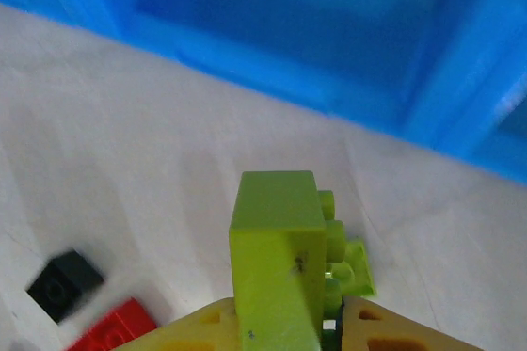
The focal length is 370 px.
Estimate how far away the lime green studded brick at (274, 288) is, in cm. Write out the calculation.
Physical size ≈ 1.7 cm
Opposite edges: (234, 288), (324, 288)
Apparent size = 324 - 234 = 90 px
Distance from the camera = focal length × physical size / apparent size = 370 × 1.7 / 90 = 7.0 cm
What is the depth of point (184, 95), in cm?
22.1
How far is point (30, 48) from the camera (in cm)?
23.9
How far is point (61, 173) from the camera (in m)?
0.245
